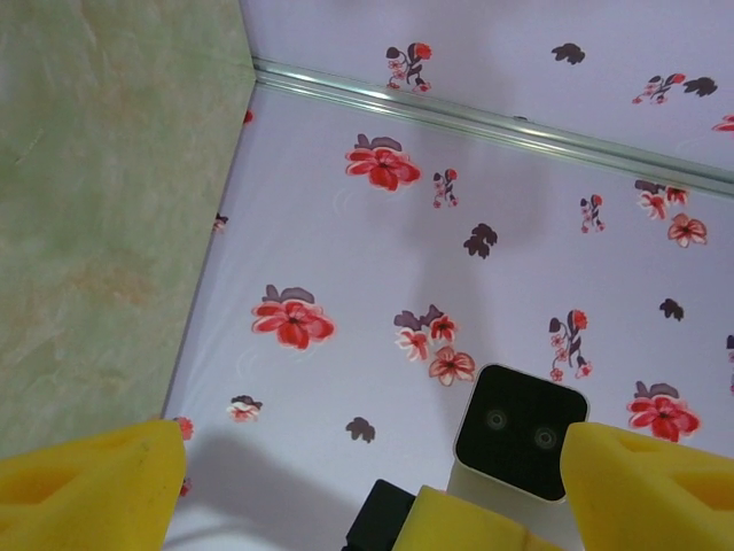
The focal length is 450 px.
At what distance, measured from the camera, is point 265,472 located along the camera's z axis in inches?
24.13

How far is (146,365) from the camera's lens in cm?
48.6

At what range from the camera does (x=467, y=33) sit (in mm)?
564

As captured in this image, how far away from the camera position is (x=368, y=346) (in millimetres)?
660

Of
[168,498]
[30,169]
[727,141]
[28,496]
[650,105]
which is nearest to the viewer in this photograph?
[28,496]

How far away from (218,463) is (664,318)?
28.09 inches

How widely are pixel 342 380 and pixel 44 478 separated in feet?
1.950

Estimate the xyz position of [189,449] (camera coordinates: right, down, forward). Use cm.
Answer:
(-24.0, 23.6, 60.6)

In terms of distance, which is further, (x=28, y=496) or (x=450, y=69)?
(x=450, y=69)

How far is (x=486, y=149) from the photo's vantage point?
2.399ft

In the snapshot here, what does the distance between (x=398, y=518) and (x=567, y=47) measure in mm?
593

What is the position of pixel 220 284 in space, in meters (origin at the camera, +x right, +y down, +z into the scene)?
(-0.211, 0.013, 0.650)

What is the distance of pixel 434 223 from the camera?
0.703 m

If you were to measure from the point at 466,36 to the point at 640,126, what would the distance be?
0.314 m

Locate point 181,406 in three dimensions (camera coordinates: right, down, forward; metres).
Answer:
(-0.253, 0.180, 0.613)

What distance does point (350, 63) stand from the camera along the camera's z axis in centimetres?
65.9

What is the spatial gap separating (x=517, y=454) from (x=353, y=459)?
0.510m

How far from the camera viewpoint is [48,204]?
274 millimetres

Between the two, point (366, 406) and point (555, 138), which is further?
point (555, 138)

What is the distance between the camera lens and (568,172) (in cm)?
74.0

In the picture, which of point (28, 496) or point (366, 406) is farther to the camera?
point (366, 406)

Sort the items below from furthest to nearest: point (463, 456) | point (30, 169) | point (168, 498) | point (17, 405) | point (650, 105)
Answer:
point (650, 105)
point (17, 405)
point (30, 169)
point (463, 456)
point (168, 498)

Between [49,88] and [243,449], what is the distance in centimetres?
49.8
